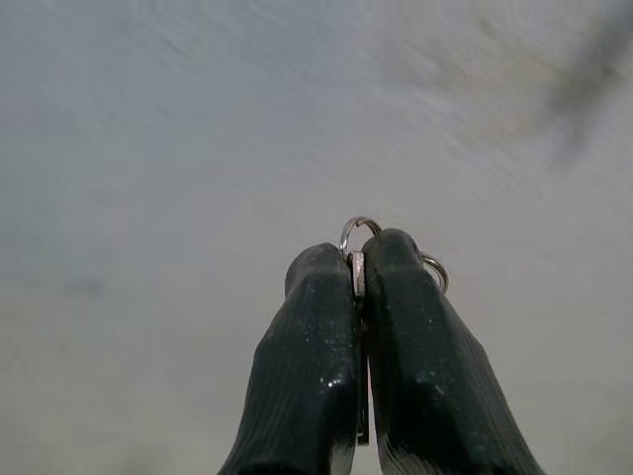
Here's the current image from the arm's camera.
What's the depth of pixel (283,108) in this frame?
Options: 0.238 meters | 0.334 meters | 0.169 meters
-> 0.169 meters
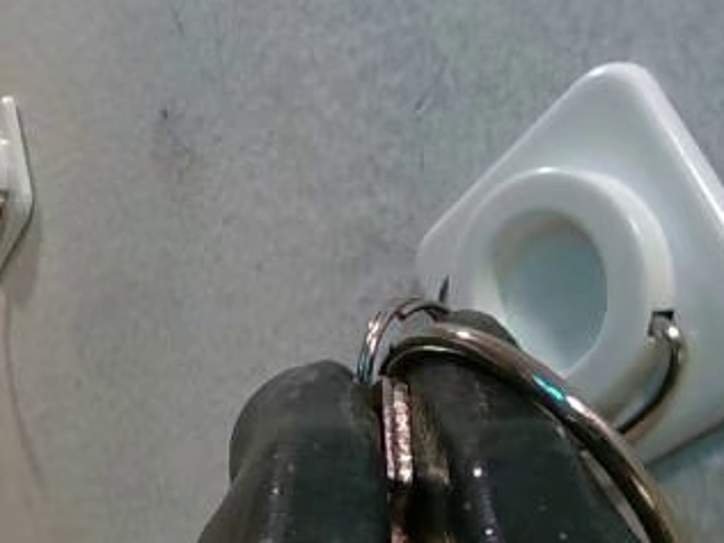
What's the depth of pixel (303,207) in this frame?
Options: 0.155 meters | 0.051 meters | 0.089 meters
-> 0.155 meters
